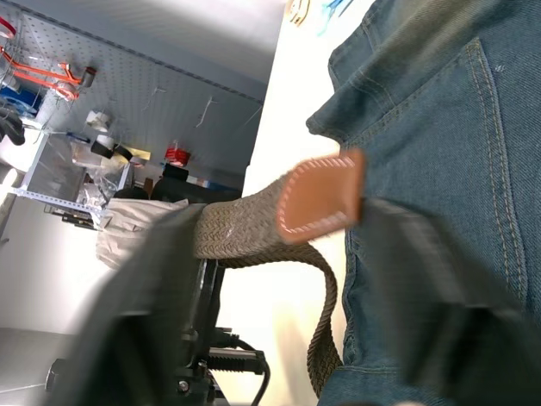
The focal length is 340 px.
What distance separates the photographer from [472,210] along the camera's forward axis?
0.641 feet

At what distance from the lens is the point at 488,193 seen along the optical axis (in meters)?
0.189

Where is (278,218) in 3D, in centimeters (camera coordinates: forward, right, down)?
(10.8, 0.3, 0.5)

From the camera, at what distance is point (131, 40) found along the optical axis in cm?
88.2

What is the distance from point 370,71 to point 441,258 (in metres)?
0.241

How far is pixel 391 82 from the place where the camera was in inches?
10.79

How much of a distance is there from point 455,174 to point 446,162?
14 millimetres

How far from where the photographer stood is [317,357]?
0.786 feet

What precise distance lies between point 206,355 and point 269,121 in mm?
503

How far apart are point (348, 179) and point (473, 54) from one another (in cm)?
19.1

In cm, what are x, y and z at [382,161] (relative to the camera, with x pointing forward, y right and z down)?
(29.3, 9.8, -3.6)

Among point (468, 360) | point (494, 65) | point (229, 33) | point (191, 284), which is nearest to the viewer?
point (468, 360)

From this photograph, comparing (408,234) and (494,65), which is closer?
(408,234)

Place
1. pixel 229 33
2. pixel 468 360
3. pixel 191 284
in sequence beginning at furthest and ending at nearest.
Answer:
pixel 229 33
pixel 191 284
pixel 468 360

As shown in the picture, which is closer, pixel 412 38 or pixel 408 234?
pixel 408 234

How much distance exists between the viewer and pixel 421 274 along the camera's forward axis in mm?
67

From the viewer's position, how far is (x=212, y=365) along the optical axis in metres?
0.190

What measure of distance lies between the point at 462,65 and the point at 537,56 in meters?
0.054

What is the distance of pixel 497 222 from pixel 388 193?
10.1cm

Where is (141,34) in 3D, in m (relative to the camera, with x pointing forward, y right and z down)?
(0.895, -0.346, -0.451)

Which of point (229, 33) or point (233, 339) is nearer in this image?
point (233, 339)

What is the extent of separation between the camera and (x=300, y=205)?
104mm

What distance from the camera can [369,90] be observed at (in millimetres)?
284
